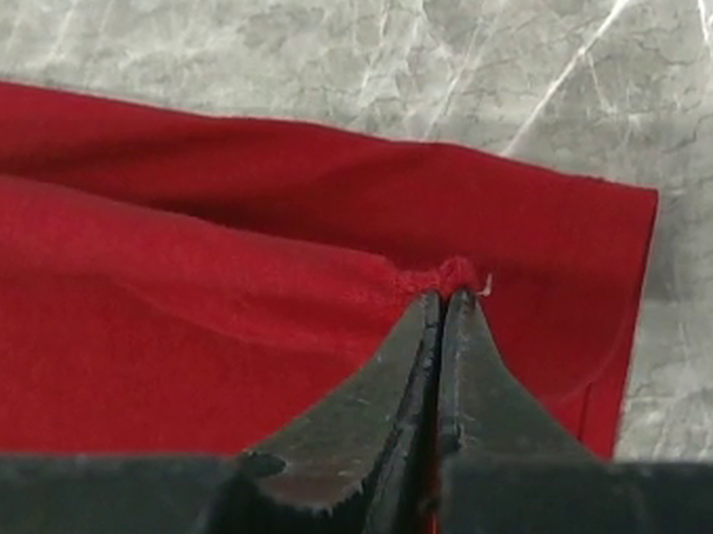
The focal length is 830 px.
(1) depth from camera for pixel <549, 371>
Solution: Depth: 9.7 inches.
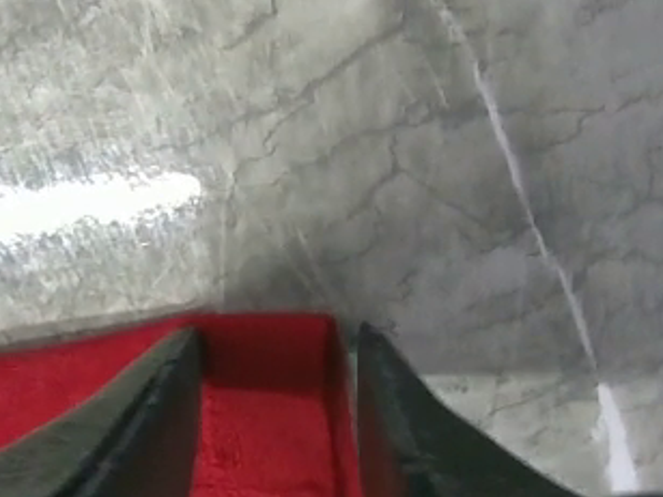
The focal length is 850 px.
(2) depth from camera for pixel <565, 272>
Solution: Depth: 5.5 inches.
